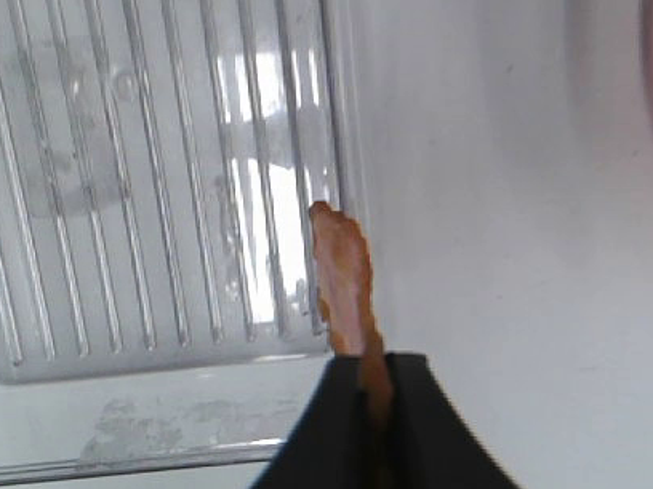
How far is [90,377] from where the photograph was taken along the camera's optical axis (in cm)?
26.8

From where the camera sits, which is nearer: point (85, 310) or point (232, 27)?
point (232, 27)

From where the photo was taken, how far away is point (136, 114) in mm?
242

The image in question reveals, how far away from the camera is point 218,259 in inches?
9.99

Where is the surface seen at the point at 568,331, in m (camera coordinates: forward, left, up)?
(0.257, -0.079, -0.029)

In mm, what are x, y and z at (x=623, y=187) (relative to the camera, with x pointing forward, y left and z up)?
(242, -93, 18)

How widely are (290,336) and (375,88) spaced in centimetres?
8.5

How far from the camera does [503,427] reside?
10.52 inches

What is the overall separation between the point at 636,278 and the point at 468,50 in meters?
0.092

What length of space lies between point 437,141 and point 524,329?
2.72 inches

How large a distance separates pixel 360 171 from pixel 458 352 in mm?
69

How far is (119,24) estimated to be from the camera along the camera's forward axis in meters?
0.235

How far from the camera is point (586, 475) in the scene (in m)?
0.271

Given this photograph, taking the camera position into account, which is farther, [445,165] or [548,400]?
[548,400]

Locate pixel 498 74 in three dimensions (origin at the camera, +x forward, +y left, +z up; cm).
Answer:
(23.4, -5.2, 5.1)

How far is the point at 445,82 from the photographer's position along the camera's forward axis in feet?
0.772

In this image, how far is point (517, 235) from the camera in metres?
0.248

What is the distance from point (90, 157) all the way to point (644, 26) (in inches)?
6.76

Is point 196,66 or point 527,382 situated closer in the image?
point 196,66

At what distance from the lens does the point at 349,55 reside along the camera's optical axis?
234 mm

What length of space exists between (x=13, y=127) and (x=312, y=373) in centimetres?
12.1
